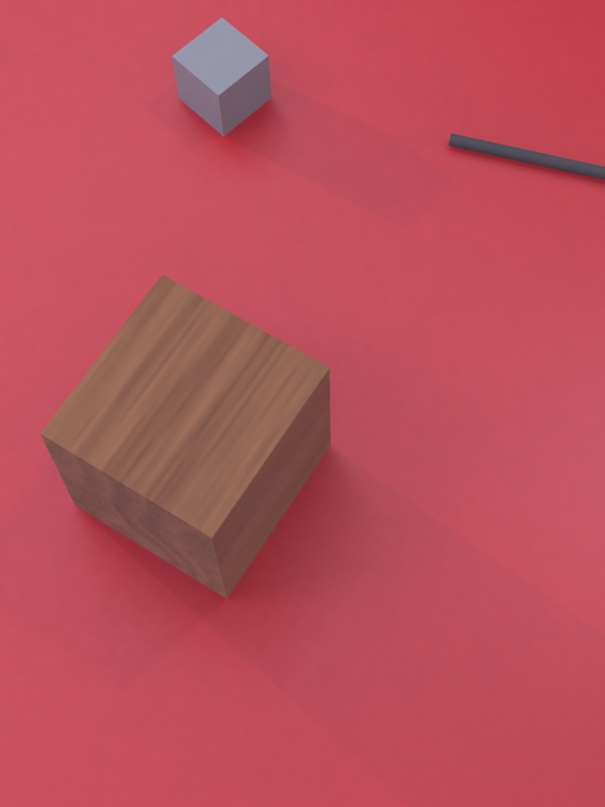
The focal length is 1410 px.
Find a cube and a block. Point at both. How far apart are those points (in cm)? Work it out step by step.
Cube: at (222, 76), depth ≈ 48.1 cm
Block: at (193, 433), depth ≈ 39.0 cm
Difference in the image plane ≈ 12.0 cm
Depth difference = 48.1 - 39.0 = 9.1 cm
Total distance = sqrt(difference in the image plane^2 + depth difference^2) = sqrt(12.0^2 + 9.1^2) = 15.1 cm
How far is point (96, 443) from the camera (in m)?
0.390
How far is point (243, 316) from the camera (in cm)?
46.9
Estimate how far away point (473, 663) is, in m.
0.419
